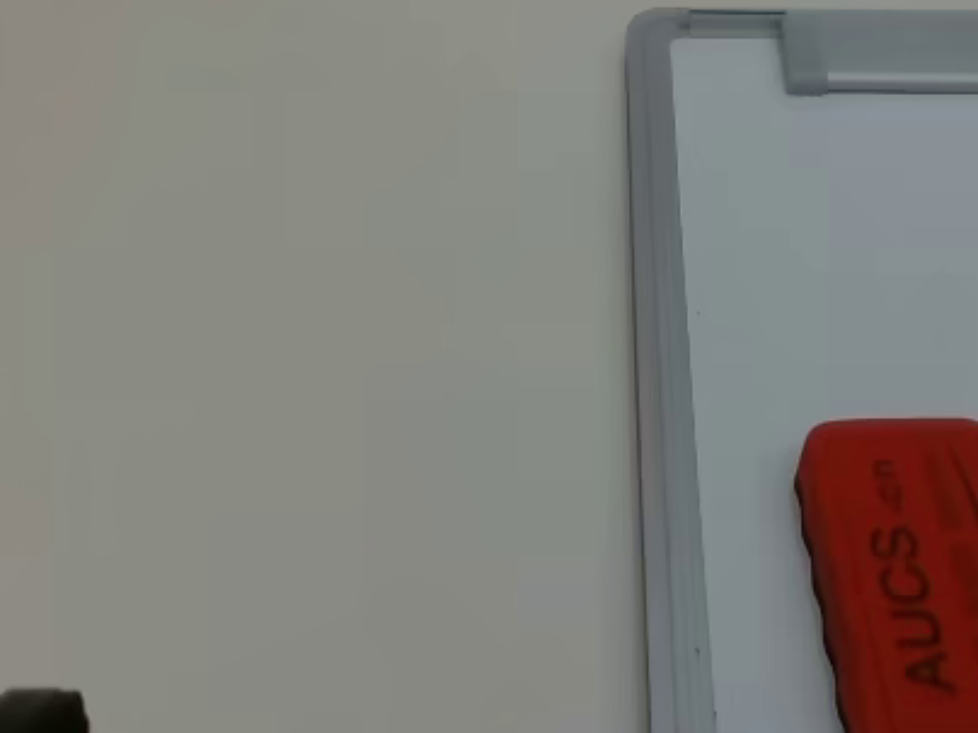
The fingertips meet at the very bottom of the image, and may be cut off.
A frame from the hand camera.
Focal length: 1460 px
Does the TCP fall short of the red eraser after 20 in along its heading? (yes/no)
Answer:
no
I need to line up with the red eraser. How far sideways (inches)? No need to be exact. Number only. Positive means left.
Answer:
-4
